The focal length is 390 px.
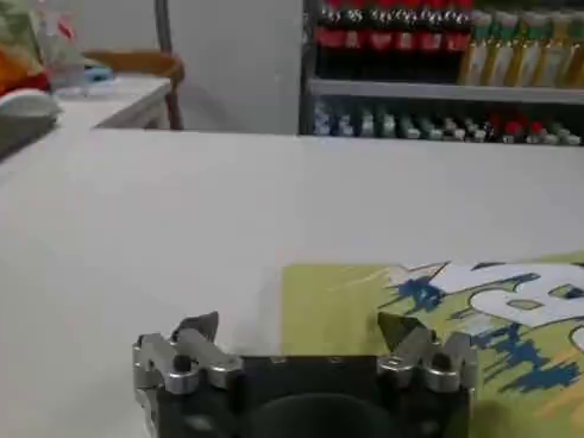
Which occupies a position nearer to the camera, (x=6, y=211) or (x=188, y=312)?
(x=188, y=312)

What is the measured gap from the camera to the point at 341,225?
0.36 m

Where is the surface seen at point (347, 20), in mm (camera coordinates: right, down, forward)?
(162, -576, 1152)

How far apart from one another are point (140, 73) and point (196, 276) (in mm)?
1473

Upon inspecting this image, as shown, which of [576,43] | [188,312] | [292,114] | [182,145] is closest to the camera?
[188,312]

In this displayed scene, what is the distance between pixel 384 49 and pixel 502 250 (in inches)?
39.17

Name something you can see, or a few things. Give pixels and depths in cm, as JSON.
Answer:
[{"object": "shirt", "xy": [513, 346], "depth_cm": 23.7}]

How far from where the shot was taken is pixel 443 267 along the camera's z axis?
0.31 meters

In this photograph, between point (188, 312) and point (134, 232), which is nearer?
point (188, 312)

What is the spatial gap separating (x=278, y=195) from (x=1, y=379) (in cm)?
27.3

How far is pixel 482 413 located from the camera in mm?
199

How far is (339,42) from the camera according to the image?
117.0 cm

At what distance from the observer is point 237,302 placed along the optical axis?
0.27 m

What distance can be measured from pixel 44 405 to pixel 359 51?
120.9 centimetres

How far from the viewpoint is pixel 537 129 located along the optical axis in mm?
1267

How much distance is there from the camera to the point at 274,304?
26.8cm

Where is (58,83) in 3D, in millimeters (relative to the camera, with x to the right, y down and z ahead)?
(-443, -257, 726)

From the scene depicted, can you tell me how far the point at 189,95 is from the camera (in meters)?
1.84
